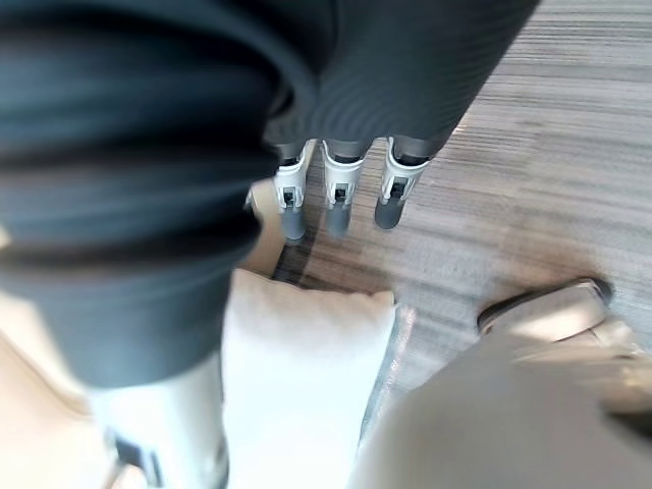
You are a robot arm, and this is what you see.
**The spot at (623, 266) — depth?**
Approximately 0.449 m.

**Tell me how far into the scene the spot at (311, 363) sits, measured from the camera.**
Around 0.426 m.

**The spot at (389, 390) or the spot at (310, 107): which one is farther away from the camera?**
the spot at (389, 390)

